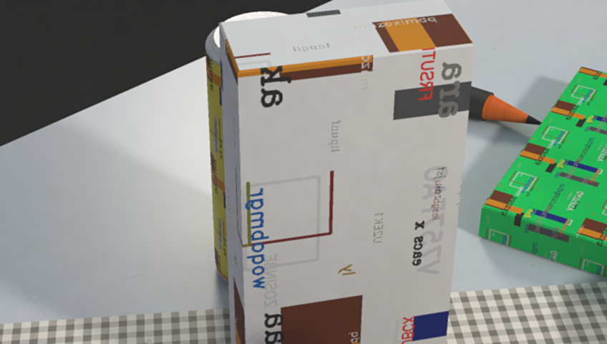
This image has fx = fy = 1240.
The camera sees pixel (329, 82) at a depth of 18 inches.
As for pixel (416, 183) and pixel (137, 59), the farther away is pixel (137, 59).
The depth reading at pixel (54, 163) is 28 inches.
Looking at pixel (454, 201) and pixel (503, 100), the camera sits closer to pixel (454, 201).
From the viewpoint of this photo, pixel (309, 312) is 21 inches away.
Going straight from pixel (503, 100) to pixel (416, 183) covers 11 inches.
